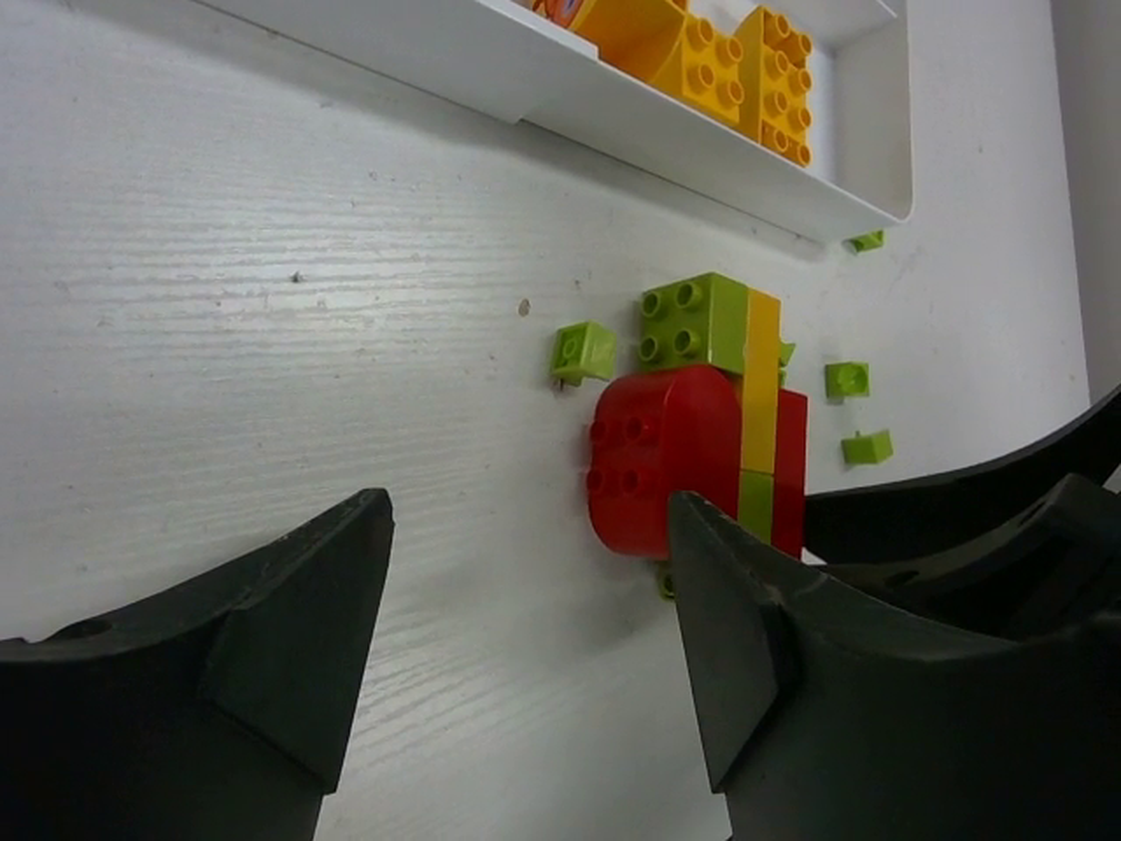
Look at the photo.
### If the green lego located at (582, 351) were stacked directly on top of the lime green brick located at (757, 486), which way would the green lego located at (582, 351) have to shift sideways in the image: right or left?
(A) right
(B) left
(A)

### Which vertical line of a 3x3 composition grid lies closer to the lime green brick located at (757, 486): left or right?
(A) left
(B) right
(B)

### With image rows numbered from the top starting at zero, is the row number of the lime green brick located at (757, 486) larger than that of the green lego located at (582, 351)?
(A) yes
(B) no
(A)

